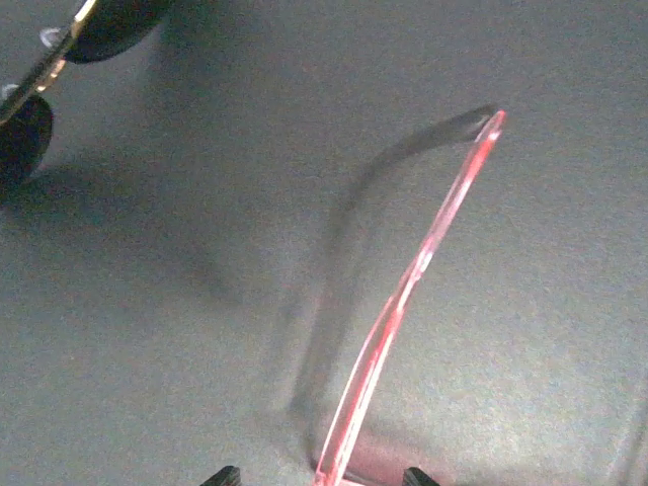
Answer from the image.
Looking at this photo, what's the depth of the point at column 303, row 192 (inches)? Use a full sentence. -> From where the picture was taken, the point at column 303, row 192 is about 6.0 in away.
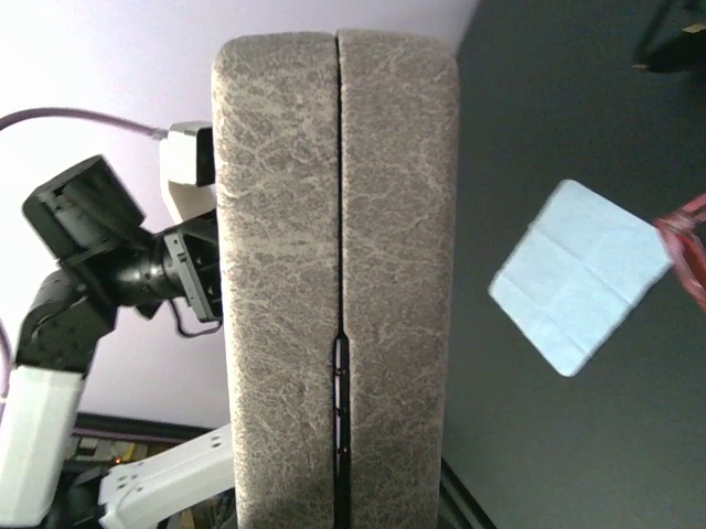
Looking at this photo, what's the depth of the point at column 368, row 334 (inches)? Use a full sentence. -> From where the picture was taken, the point at column 368, row 334 is about 3.0 in away.
